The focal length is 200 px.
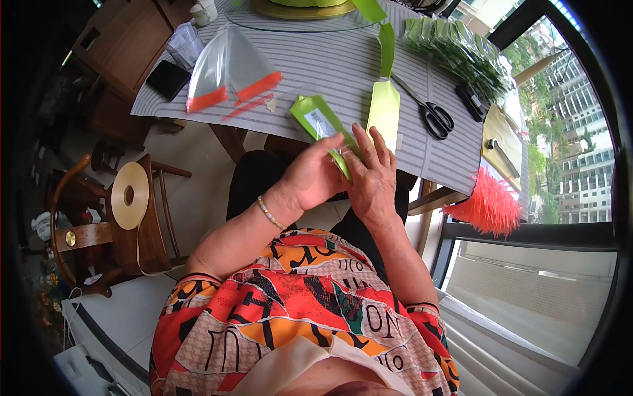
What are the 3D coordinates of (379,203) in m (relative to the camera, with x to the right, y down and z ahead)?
(0.085, 0.007, 0.283)

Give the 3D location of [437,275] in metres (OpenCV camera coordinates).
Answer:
(0.730, 0.482, 1.040)

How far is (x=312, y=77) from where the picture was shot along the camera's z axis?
356 mm

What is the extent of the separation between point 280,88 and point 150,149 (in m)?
1.383

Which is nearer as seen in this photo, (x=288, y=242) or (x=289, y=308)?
(x=289, y=308)

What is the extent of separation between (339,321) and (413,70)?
53.6 centimetres

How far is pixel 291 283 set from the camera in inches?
9.67

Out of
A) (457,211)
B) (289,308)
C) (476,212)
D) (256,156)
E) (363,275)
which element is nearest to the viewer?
(289,308)

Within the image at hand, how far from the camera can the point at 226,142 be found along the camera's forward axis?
82.1 cm

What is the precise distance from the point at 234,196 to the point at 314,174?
310mm

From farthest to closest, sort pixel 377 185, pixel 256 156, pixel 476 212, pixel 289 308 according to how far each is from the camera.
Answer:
pixel 256 156 > pixel 476 212 > pixel 377 185 > pixel 289 308

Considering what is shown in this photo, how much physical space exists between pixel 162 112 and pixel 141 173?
46.9 centimetres

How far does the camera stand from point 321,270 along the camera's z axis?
310mm

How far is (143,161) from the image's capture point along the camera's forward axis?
0.614 meters

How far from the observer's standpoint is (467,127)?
37.9cm

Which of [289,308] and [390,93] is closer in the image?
[289,308]

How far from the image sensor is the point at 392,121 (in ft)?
1.141

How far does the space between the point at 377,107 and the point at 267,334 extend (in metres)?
0.385

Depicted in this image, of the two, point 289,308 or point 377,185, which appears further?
point 377,185

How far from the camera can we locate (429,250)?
3.490ft

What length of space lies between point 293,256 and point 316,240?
7.0 centimetres

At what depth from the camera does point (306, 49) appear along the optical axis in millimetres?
366

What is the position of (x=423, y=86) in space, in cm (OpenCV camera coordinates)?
(24.5, -26.3, 37.8)
